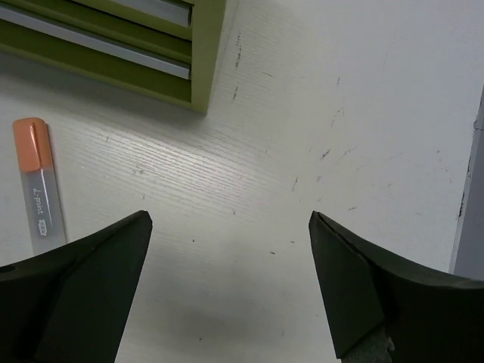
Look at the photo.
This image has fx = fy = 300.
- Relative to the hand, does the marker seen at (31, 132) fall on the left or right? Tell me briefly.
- To grasp the marker seen at (31, 132), the jaws have to slide left.
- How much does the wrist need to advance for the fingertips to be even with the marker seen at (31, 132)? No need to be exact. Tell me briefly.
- Along the tool axis, the marker seen at (31, 132) sits beyond the tool tip by 10cm.
